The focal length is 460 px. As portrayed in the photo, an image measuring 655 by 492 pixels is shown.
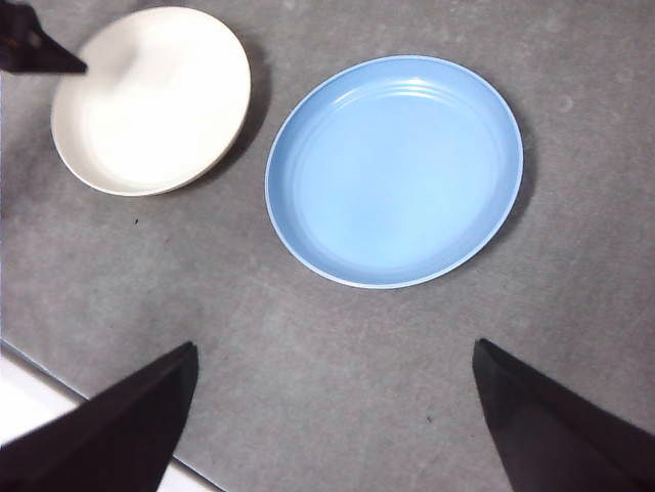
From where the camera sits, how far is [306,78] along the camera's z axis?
442mm

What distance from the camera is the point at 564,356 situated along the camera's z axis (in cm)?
30.2

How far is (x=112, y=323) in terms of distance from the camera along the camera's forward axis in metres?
0.405

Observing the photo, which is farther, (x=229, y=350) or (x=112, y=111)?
(x=112, y=111)

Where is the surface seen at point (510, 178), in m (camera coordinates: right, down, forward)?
(0.126, -0.048, 0.335)

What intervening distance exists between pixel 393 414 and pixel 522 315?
112mm

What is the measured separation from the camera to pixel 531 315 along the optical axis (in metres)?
0.316

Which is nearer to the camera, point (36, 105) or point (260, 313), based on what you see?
point (260, 313)

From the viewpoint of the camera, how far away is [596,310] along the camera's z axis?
306 millimetres

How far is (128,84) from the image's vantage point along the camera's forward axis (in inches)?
19.22

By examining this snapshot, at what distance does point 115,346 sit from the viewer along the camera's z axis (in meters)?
0.396

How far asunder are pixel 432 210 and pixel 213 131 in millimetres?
223

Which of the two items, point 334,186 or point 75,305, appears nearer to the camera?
point 334,186

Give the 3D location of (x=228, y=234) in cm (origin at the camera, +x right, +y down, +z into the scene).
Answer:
(-9.4, -0.9, 40.5)

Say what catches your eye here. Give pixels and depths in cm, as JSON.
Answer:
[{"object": "white plate", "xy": [154, 97], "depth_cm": 48.0}, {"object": "desk", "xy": [574, 286], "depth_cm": 31.5}, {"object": "blue plate", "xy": [394, 168], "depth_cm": 37.8}]

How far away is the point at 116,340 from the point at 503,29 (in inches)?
16.86

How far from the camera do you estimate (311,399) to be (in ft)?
1.103

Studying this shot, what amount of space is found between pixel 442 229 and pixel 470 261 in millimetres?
32
